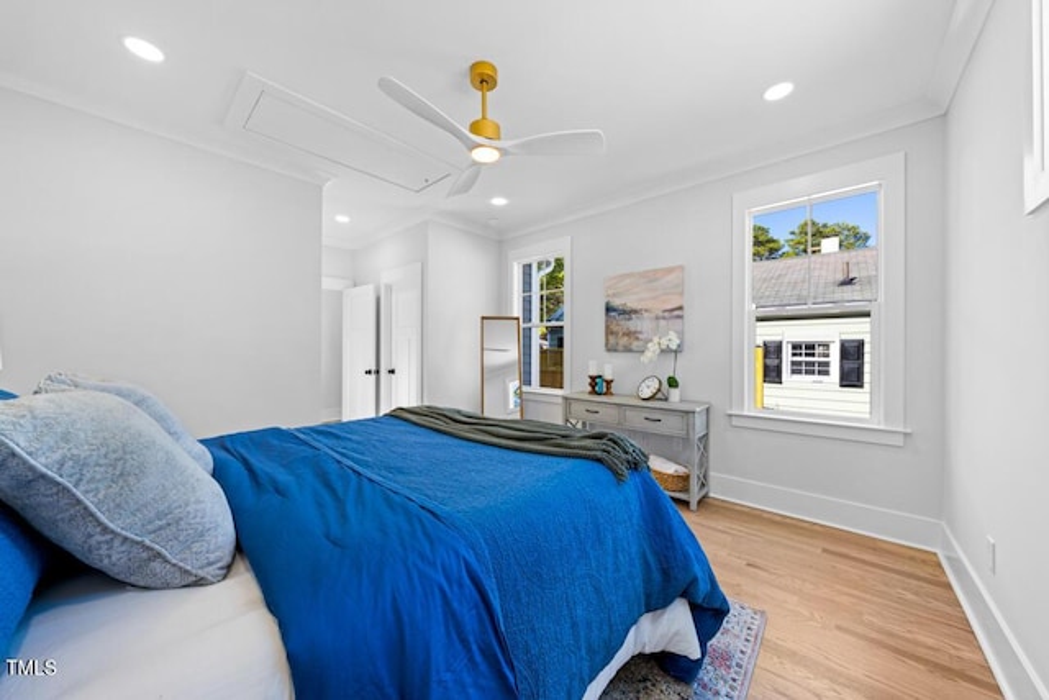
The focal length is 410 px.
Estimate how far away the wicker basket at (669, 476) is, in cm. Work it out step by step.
Opposite edges: (649, 467), (689, 484)
Actual span ≈ 33.4 cm
Span in pixels = √((689 − 649)² + (484 − 467)²) = 43 px
Distance = focal length × actual span / span in pixels = 410 × 33.4 / 43 = 318.5 cm
